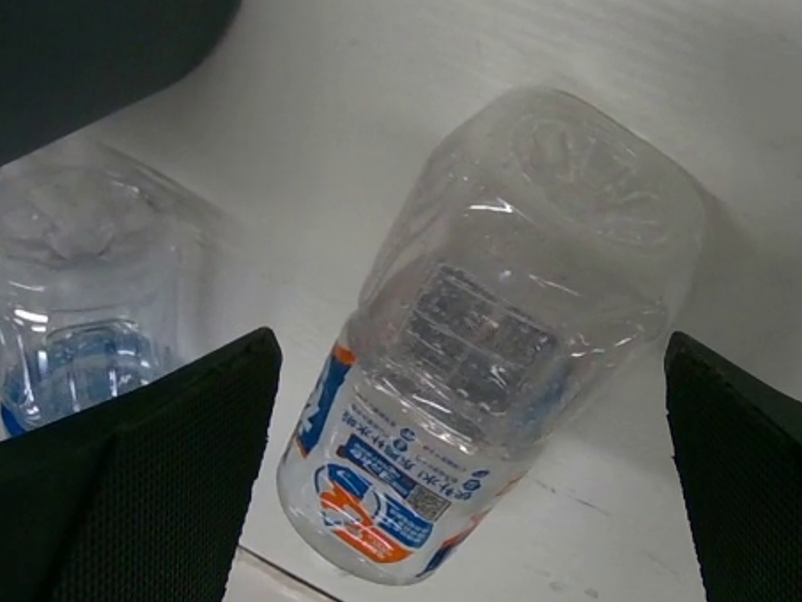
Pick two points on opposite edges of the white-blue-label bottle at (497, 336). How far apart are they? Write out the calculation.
Actual size ~ 16.0 cm
Opposite edges: (361, 578), (618, 124)
Size in pixels = sqrt((618 - 361)**2 + (578 - 124)**2) = 522 px
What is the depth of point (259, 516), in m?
0.36
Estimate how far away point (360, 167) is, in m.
0.22
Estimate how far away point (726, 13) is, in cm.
16.2
